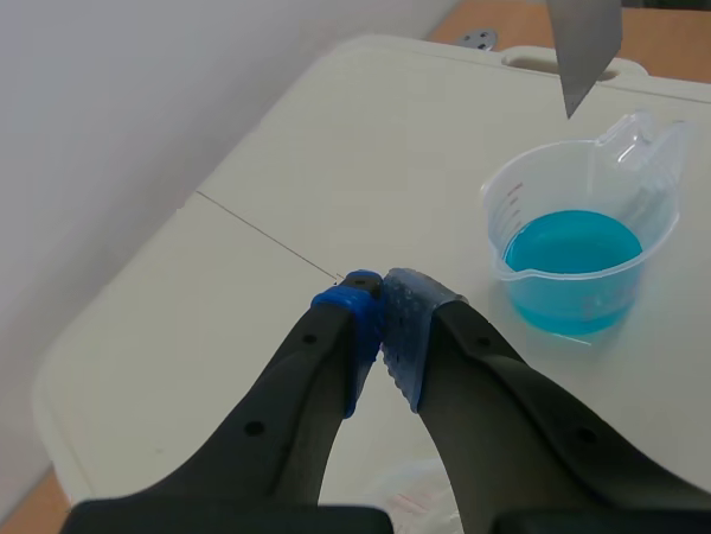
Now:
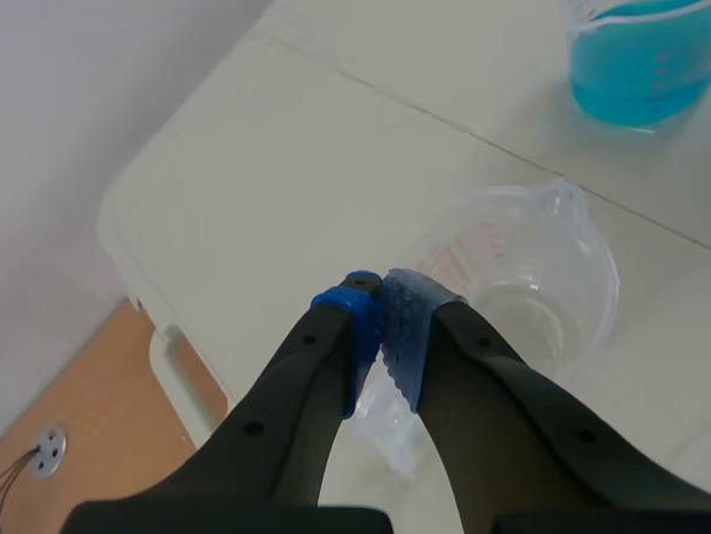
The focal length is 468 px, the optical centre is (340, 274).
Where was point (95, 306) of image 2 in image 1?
[24, 472]
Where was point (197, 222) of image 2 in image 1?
[134, 416]
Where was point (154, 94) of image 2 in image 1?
[95, 249]
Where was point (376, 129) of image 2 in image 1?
hidden
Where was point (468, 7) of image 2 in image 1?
[402, 193]
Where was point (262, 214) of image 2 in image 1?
[204, 410]
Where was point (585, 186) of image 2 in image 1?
hidden
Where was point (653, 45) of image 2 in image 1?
[578, 293]
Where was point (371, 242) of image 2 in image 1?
hidden
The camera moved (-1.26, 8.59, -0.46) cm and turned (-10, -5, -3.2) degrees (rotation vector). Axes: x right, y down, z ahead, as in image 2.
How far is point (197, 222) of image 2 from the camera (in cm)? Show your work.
In image 1: (134, 416)
Lens distortion: small
With the camera's turn undone = (134, 416) rotated by (10, 5, 3.2) degrees = (182, 318)
Parallax in y = 318 − 222 = 96 px
Pixels from centre = 318 − 274 = 44 px
Depth = (focal length × move down − pixels from centre × move ahead) ÷ parallax = (468 × 8.59 − 44 × (-0.46)) ÷ 96 = (4020.12 − (-20.24)) ÷ 96 = 4040.36 ÷ 96 = 42.1 cm
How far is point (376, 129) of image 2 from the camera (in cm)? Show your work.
In image 1: hidden, so can't triangulate
Depth by eye ≈ 36.9 cm
